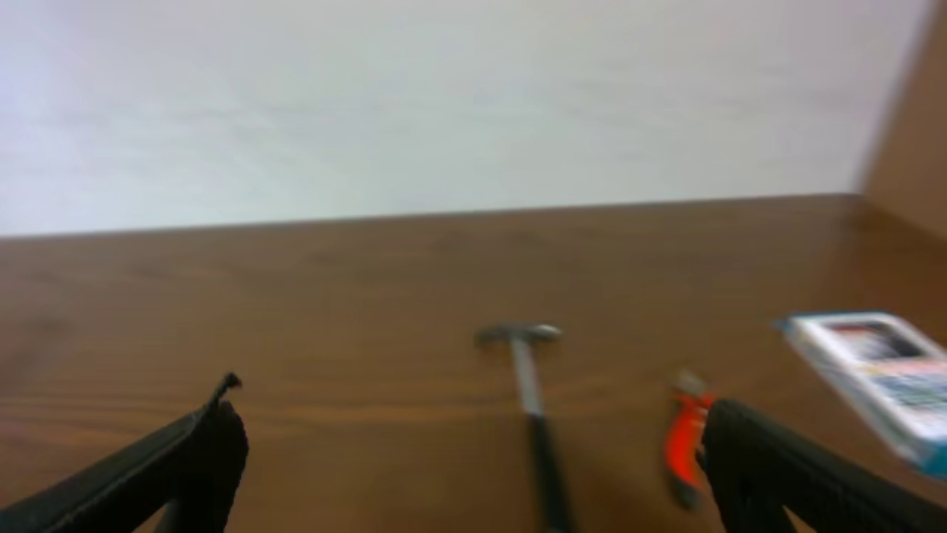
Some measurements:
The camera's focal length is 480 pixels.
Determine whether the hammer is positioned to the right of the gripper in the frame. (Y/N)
Y
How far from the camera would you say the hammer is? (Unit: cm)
39.3 centimetres
